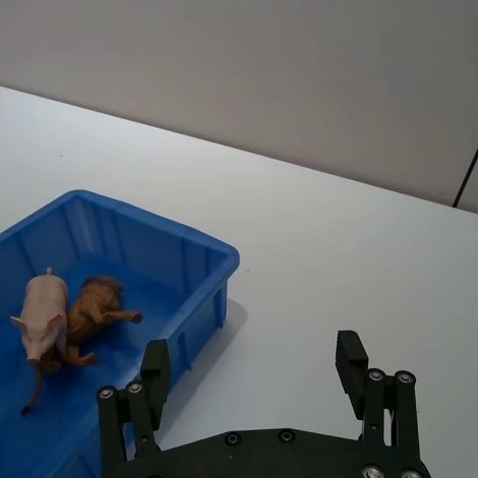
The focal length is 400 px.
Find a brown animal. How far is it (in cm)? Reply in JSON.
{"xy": [95, 310], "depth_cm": 30.6}
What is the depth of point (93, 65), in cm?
63.2
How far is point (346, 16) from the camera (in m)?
0.429
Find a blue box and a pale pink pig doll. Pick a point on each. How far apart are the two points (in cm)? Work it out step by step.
Blue box: pixel (174, 270), depth ≈ 35.3 cm
Pale pink pig doll: pixel (43, 320), depth ≈ 26.5 cm
Difference in the image plane ≈ 7.8 cm
Depth difference = 35.3 − 26.5 = 8.8 cm
Total distance = √(difference in the image plane² + depth difference²) = √(7.8² + 8.8²) = 11.8 cm
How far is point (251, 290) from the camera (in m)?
0.378
